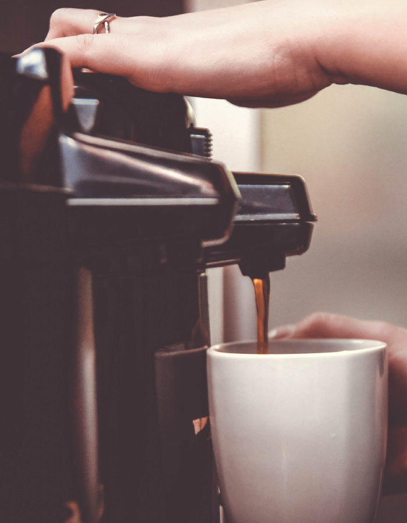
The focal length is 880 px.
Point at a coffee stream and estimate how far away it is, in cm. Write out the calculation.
Pixel: (262, 312)
Edges: (261, 278), (263, 353)
Size in the image = sqrt((263 - 261)^2 + (353 - 278)^2) = 75 px
Physical size: about 3.7 cm
Depth = focal length * physical size / size in the image = 880 * 3.7 / 75 = 43.4 cm
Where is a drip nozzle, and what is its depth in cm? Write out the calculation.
Pixel: (261, 264)
Edges: (239, 267), (285, 260)
Size in the image = sqrt((285 - 239)^2 + (267 - 260)^2) = 47 px
Physical size: about 2.2 cm
Depth = focal length * physical size / size in the image = 880 * 2.2 / 47 = 41.2 cm
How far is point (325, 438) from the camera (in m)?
0.373
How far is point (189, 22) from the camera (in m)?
0.466
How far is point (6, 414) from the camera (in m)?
0.310
